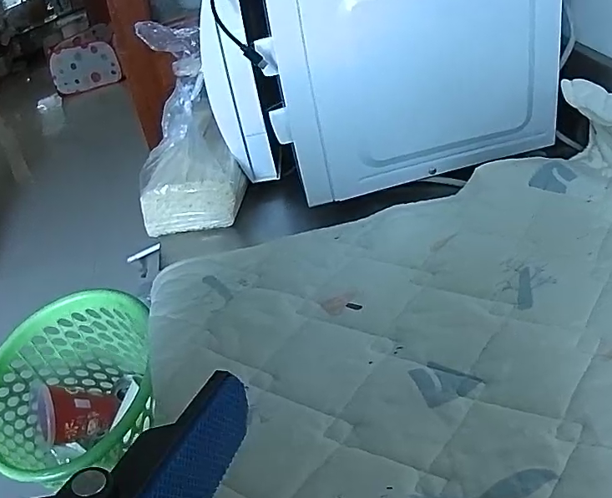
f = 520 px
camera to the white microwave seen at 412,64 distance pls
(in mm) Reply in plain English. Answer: It's about 450 mm away.
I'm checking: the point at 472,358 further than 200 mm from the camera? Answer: Yep.
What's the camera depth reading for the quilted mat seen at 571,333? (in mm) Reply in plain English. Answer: Depth: 346 mm.
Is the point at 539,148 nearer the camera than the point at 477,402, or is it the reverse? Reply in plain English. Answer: The point at 477,402, it seems.
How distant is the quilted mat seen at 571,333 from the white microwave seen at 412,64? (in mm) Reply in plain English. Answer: About 279 mm, straight-line.
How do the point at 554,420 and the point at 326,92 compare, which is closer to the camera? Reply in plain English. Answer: It's the point at 554,420.
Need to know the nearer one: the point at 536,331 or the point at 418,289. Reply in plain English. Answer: The point at 536,331 is the nearer one.
